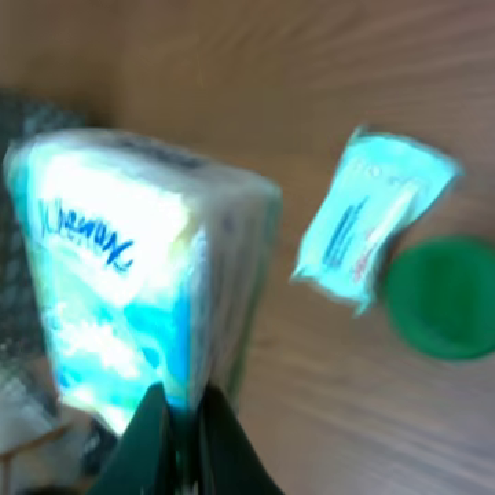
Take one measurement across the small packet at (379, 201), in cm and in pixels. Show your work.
True span: about 12.5 cm
Endpoints: (329, 293), (412, 141)
Span in pixels = sqrt((412 - 329)^2 + (293 - 141)^2) = 173 px
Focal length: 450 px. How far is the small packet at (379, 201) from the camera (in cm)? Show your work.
Depth = focal length * true span / span in pixels = 450 * 12.5 / 173 = 32.5 cm
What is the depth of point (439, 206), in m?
0.309
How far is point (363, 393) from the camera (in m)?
0.348
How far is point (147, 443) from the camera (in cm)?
6.8
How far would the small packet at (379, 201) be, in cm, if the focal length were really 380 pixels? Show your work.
Depth = focal length * true span / span in pixels = 380 * 12.5 / 173 = 27.5 cm
